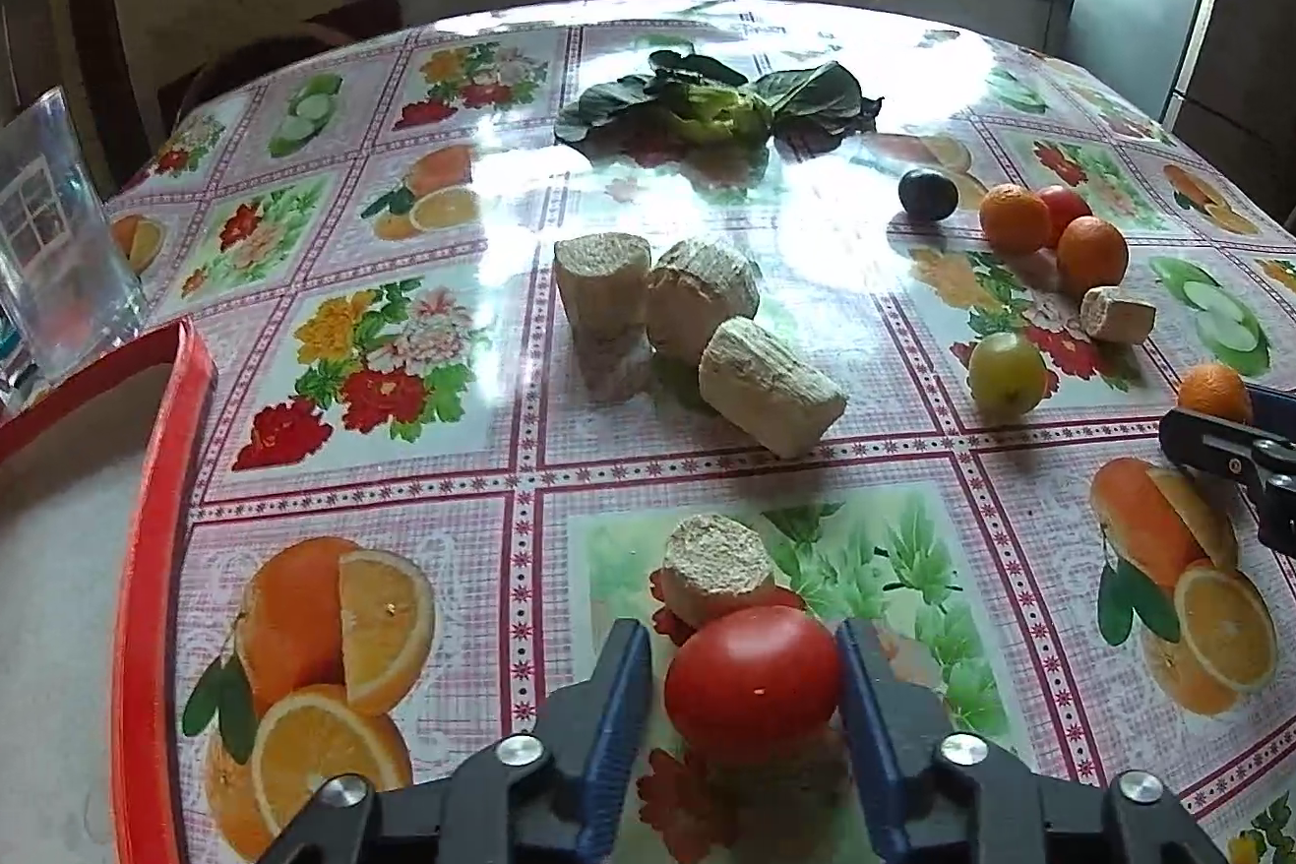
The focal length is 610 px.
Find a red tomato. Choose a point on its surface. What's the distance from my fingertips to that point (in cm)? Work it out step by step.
Where the fingertips would meet: at (737, 635), depth ≈ 13.1 cm
Red tomato: at (756, 677), depth ≈ 10.1 cm
Forward = object depth − fingertip depth = 10.1 − 13.1 = -3.0 cm
Right of the fingertips ≈ 0.3 cm
Down from the fingertips ≈ 0.0 cm
Total distance = √(forward² + right² + down²) = √((-3.0)² + 0.3² + 0.0²) = 3.0 cm
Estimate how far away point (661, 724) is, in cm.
12.1
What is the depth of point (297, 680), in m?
0.115
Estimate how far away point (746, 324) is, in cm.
16.0
